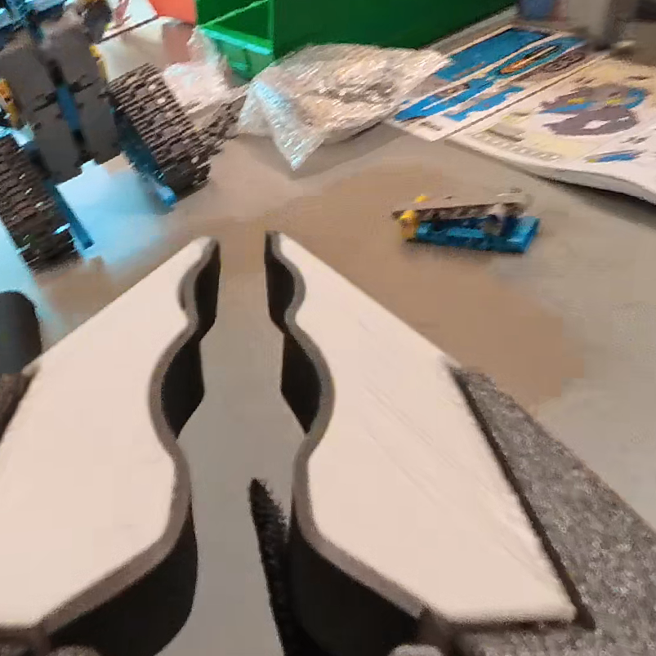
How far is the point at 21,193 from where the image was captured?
1.385 ft

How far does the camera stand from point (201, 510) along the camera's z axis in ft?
0.812

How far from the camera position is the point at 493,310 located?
0.300 metres

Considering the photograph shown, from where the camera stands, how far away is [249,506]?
0.244 m

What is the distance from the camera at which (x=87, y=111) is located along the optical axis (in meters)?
0.430

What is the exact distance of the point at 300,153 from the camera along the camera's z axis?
45.1 centimetres

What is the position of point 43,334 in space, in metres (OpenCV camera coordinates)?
(-0.171, 0.004, 0.374)

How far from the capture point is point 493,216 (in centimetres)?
32.1

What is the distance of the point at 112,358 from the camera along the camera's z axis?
3.71 inches

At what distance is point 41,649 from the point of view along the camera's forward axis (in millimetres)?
60
